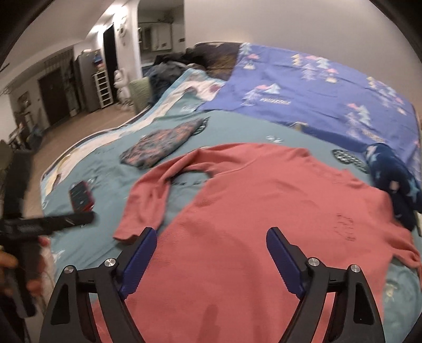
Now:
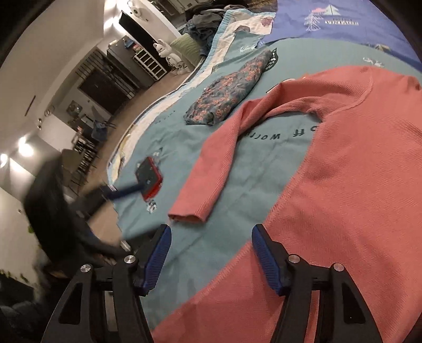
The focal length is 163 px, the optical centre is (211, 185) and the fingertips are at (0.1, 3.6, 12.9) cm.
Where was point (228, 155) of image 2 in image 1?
[152, 194]
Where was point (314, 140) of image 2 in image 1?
[203, 187]
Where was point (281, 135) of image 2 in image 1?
[186, 183]
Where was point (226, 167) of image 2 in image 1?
[150, 201]
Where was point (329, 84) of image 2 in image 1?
[226, 155]
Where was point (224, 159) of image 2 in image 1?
[149, 196]
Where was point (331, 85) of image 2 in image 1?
[227, 156]
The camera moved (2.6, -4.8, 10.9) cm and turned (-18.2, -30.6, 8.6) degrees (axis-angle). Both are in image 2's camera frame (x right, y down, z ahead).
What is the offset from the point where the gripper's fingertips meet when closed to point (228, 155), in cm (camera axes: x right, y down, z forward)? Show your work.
In image 1: (152, 194)
Lens distortion: too large to triangulate
Depth ≈ 20.2 cm
Right of the camera = (x - centre x) × depth / focal length = (228 - 211) × 20.2 / 163 = 2.1 cm
Down from the camera = (y - centre y) × depth / focal length = (155 - 185) × 20.2 / 163 = -3.7 cm
Offset = (right, down, depth) - fingertips = (2.1, -3.7, 20.2) - (0.1, 3.6, 12.9) = (2.0, -7.3, 7.3) cm
Would closing now pinch that exact spot? no
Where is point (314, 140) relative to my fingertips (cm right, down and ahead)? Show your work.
In image 1: (203, 187)
Lens distortion: too large to triangulate
Depth ≈ 12.5 cm
Right of the camera ≈ 9.5 cm
Down from the camera ≈ -4.2 cm
Offset = (right, down, depth) - fingertips = (9.5, -4.2, 12.5) - (0.1, 3.6, 12.9) = (9.4, -7.8, -0.4) cm
Would closing now pinch that exact spot? no
